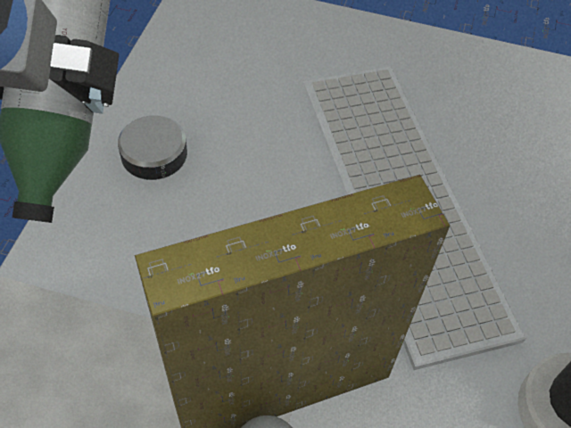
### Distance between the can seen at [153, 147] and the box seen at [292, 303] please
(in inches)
16.7 in

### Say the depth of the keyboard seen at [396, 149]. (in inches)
36.6 in

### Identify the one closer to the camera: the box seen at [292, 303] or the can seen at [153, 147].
The box

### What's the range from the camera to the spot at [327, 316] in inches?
22.9 in

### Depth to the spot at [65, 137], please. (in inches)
21.4 in

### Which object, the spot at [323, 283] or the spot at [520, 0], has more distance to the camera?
The spot at [520, 0]

